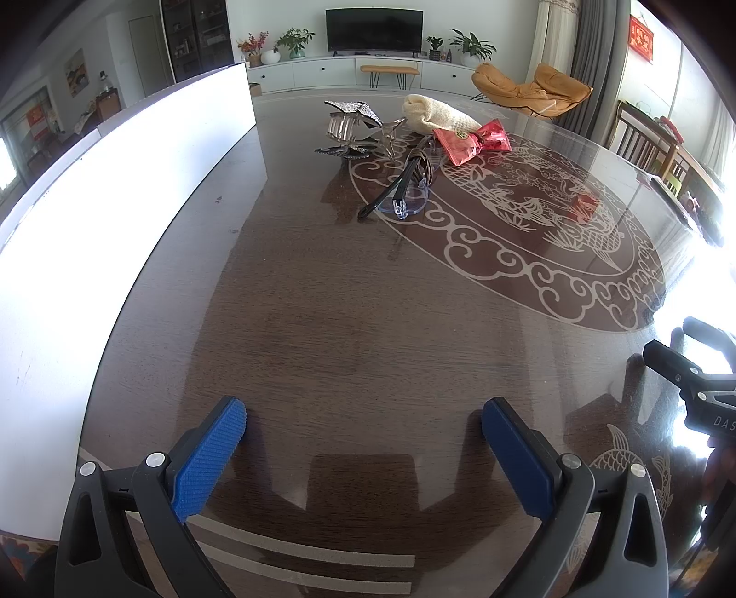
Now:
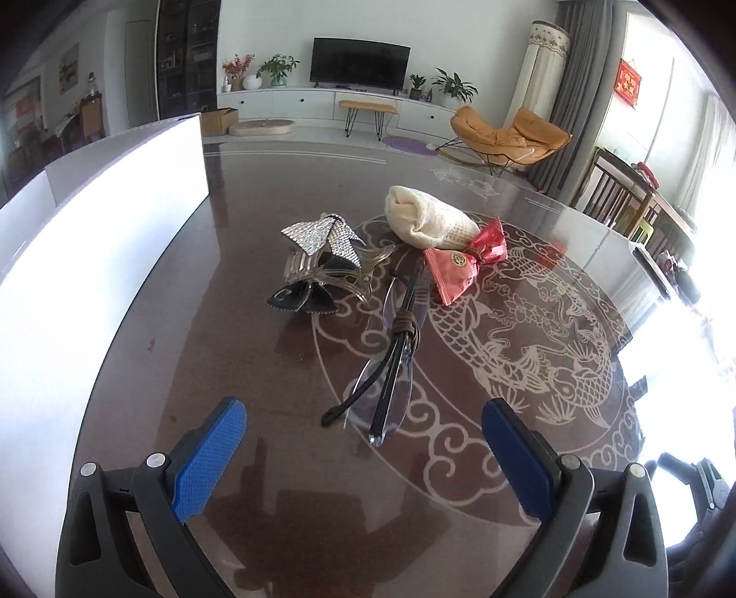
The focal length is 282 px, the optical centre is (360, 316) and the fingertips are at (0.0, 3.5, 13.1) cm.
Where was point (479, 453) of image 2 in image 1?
[492, 247]
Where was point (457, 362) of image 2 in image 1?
[467, 195]
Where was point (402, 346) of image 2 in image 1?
[415, 164]
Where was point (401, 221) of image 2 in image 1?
[414, 115]
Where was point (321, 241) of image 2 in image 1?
[351, 110]
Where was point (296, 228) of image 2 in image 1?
[331, 104]
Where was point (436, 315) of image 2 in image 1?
[448, 171]
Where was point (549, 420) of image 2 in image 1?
[556, 243]
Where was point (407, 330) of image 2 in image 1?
[418, 157]
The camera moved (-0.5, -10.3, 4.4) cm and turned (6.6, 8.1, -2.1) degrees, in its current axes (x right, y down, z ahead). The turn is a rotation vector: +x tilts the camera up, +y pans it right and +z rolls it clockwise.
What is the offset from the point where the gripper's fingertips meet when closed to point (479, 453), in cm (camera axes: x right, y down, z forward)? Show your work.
In image 1: (492, 247)
Lens distortion: too large to triangulate
Depth by eye ≈ 14.1 cm
Right of the camera ≈ 7.0 cm
Down from the camera ≈ 8.0 cm
Offset = (right, down, depth) - fingertips = (7.0, 8.0, 14.1) - (0.0, 3.5, 13.1) = (7.0, 4.5, 1.0) cm
Would closing now pinch that exact spot? no
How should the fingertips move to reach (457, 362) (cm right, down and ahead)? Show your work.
In image 1: (467, 195)
Lens distortion: too large to triangulate
Depth by eye ≈ 18.0 cm
Right of the camera ≈ 6.6 cm
Down from the camera ≈ 3.1 cm
Offset = (right, down, depth) - fingertips = (6.6, 3.1, 18.0) - (0.0, 3.5, 13.1) = (6.6, -0.4, 4.9) cm
Would closing now pinch that exact spot? no
